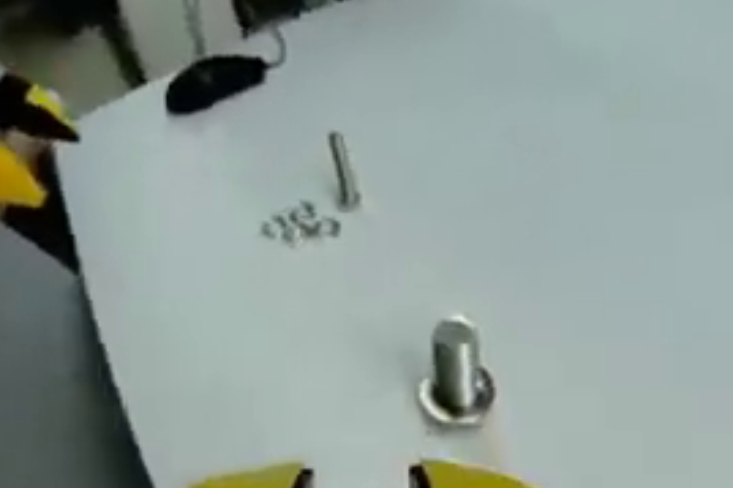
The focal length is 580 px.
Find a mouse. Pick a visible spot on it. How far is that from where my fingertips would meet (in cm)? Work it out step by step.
Where the fingertips would meet: at (387, 445), depth ≈ 12.8 cm
Mouse: at (219, 77), depth ≈ 58.6 cm
Ahead = object depth - fingertip depth = 58.6 - 12.8 = 45.8 cm
Right of the fingertips ≈ -13.8 cm
Down from the fingertips ≈ -19.5 cm
Straight-line distance = sqrt(ahead^2 + right^2 + down^2) = sqrt(45.8^2 + (-13.8)^2 + (-19.5)^2) = 51.7 cm
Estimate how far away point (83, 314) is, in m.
0.40
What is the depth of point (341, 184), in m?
0.41
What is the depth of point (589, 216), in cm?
36.2
